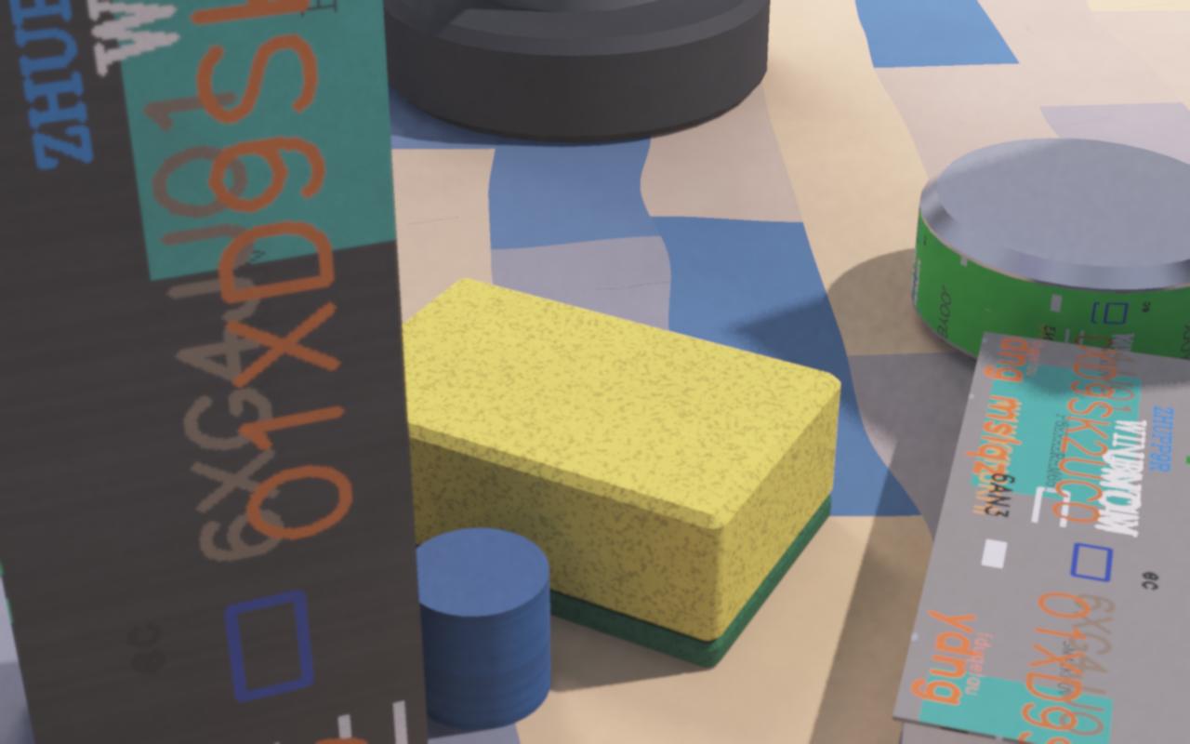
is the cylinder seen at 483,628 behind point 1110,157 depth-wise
No

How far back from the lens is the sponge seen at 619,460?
Approximately 37.6 cm

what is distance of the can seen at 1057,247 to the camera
Approximately 46.1 cm

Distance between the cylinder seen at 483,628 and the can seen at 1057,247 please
Approximately 19.1 cm

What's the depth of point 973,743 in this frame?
Approximately 33.1 cm

